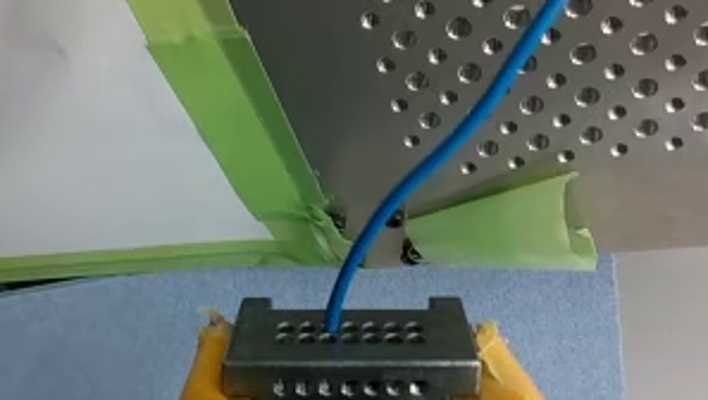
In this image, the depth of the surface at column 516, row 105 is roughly 28.9 cm.
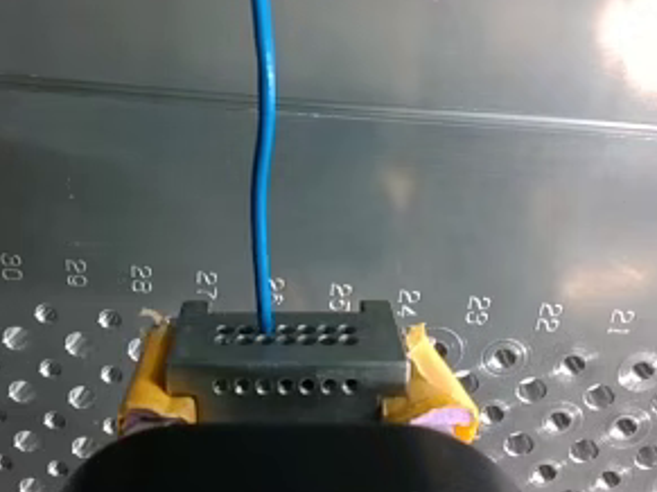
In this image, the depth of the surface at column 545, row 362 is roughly 20.7 cm.
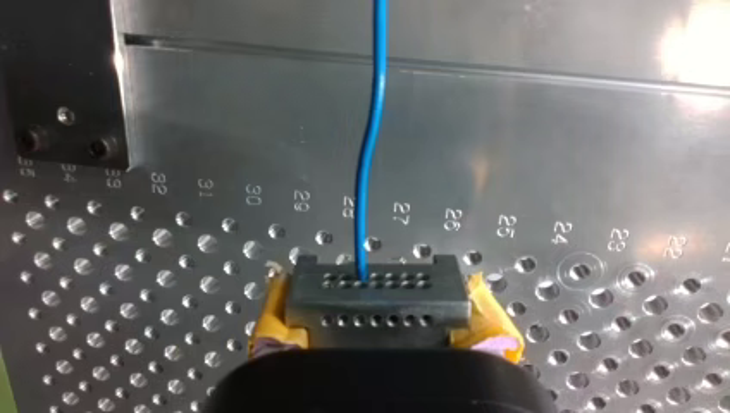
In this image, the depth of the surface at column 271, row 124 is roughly 19.5 cm.
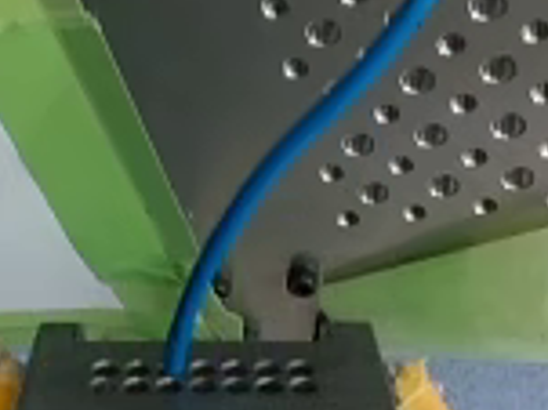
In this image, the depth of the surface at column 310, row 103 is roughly 30.4 cm.
